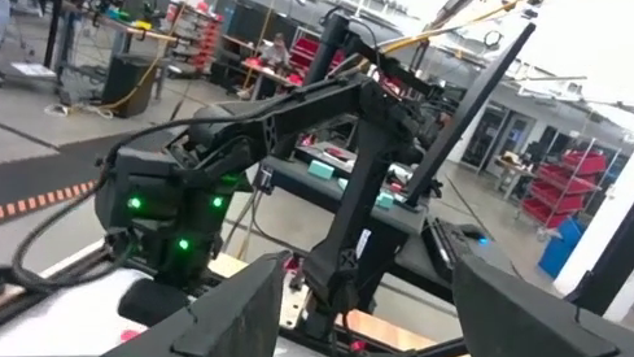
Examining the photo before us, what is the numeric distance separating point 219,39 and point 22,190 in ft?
11.440

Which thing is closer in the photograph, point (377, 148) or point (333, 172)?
point (377, 148)

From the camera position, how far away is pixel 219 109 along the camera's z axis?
1.465 ft

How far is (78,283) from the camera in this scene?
0.587 m

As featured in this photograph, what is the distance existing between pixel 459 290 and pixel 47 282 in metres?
0.615

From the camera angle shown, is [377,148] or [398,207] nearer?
[377,148]

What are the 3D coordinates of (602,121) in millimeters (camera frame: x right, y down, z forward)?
(3130, -625, 4487)

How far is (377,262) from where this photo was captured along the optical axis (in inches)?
40.63

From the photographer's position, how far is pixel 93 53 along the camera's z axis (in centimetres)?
439.6

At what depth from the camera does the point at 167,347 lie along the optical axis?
60mm

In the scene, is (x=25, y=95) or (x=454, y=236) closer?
(x=454, y=236)

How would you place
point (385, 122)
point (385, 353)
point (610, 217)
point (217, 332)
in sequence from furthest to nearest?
point (610, 217) > point (385, 353) > point (385, 122) > point (217, 332)

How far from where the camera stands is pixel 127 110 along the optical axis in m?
4.011

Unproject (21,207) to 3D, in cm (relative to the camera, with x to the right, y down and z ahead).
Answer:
(-150.8, 14.8, 217.4)

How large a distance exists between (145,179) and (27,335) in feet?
0.920

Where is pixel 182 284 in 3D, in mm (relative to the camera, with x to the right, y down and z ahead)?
(-150, 119, 468)

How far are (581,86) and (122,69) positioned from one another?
4.680 m

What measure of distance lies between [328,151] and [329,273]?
2.402ft

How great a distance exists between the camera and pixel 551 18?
414.9 cm

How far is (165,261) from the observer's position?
0.453 meters

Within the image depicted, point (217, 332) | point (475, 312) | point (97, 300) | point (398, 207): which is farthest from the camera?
point (398, 207)

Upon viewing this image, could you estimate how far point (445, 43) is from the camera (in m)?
4.893

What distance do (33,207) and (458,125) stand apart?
222.0cm
